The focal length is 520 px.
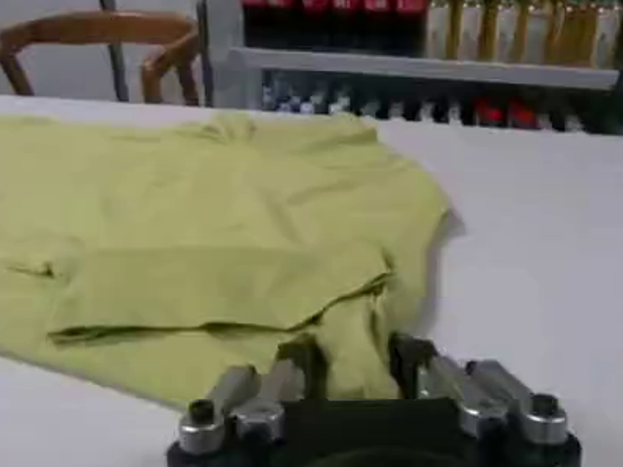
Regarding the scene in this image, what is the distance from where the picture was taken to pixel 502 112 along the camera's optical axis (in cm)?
123.3

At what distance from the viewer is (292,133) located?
49.6cm

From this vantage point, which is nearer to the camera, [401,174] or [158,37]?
[401,174]

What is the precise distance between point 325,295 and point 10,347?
5.63 inches

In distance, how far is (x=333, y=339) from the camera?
0.759 ft

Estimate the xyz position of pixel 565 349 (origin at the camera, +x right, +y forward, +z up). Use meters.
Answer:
(0.117, 0.232, -0.053)

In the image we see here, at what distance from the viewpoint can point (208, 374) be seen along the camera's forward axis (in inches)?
8.67

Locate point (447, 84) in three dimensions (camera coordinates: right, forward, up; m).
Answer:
(0.365, 1.387, 0.398)

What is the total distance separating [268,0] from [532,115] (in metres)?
0.67

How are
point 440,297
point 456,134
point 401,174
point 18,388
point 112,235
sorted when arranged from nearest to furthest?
1. point 18,388
2. point 440,297
3. point 112,235
4. point 401,174
5. point 456,134

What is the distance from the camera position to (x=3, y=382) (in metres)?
0.22

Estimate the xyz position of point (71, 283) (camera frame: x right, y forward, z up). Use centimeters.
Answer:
(-12.1, 27.0, -2.5)

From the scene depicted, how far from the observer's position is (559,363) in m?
0.22

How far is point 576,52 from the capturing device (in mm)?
1133

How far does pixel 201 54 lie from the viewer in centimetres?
119.9

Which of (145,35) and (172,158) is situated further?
(145,35)

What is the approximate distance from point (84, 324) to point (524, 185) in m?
0.32

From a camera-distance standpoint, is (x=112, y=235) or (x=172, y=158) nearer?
(x=112, y=235)

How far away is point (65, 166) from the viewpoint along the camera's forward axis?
432 millimetres

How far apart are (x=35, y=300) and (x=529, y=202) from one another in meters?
0.32

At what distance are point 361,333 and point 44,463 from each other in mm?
129

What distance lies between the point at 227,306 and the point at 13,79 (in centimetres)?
154.1

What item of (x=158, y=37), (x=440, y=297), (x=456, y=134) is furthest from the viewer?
(x=158, y=37)
